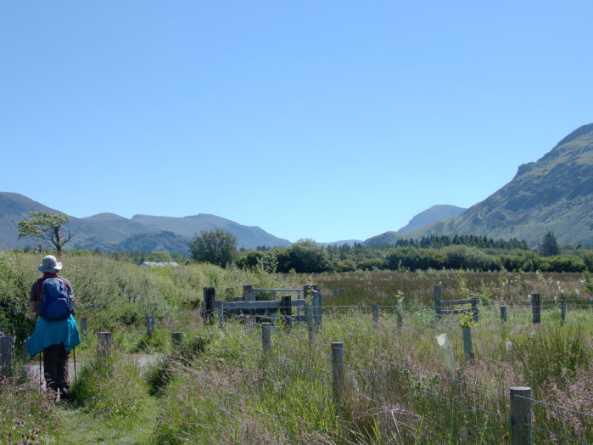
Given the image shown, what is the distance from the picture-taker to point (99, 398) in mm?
6978

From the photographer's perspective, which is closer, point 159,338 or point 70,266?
point 159,338

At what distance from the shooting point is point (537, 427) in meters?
3.20

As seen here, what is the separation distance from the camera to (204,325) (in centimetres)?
916

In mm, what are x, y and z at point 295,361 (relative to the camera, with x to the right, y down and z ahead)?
(-12, 1343, 5601)

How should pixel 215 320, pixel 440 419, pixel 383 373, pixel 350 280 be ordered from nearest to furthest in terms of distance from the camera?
pixel 440 419 < pixel 383 373 < pixel 215 320 < pixel 350 280

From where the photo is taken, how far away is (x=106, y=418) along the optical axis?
6.58 meters

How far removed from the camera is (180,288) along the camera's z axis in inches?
1009

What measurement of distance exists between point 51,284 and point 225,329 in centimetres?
248

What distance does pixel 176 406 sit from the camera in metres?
5.71

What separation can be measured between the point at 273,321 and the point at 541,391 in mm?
5208

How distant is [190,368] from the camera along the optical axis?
6.62 metres

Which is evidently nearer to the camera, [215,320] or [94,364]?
[94,364]

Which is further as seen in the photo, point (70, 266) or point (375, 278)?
point (375, 278)

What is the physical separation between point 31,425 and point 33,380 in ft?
4.97

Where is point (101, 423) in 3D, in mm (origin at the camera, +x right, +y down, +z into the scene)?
(-2216, 2281, 6432)

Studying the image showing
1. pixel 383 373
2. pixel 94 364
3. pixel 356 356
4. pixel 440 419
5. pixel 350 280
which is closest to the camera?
pixel 440 419

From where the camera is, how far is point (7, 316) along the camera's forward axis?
38.0ft

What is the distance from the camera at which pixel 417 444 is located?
10.9 ft

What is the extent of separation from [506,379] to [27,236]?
4117 centimetres

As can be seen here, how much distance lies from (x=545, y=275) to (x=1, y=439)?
4586 centimetres

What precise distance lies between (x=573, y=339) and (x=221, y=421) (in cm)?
368

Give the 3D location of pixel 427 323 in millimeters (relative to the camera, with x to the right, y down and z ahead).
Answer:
(2625, 2058, 11902)
